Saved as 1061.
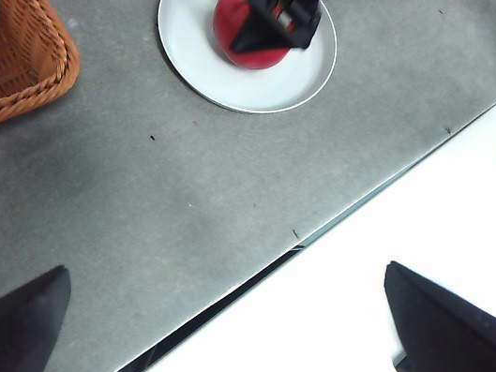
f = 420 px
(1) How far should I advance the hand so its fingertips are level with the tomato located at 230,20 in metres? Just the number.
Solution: 0.311
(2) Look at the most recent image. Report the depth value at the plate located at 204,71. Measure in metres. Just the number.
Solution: 0.420
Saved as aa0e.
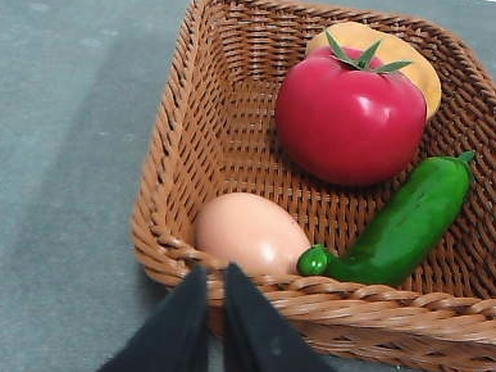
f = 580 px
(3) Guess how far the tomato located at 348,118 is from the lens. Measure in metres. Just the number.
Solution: 0.301
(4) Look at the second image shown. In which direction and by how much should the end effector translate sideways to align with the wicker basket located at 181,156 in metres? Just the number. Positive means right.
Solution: -0.017
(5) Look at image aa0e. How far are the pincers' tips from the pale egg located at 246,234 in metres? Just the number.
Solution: 0.120
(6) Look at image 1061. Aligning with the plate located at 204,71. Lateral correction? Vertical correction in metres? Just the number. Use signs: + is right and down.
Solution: (-0.025, -0.019)
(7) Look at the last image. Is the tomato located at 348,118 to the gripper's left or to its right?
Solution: right
